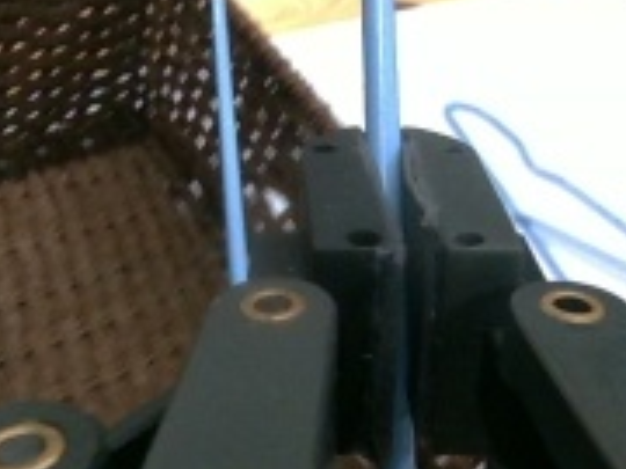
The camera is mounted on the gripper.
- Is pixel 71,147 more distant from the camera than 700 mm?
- No.
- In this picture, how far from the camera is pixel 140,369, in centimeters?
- About 31.3 cm.
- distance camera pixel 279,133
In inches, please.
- About 12.0 in.
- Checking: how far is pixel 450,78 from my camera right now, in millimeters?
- About 527 mm.
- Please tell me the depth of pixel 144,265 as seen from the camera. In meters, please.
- About 0.351 m.
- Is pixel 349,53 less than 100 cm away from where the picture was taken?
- Yes.
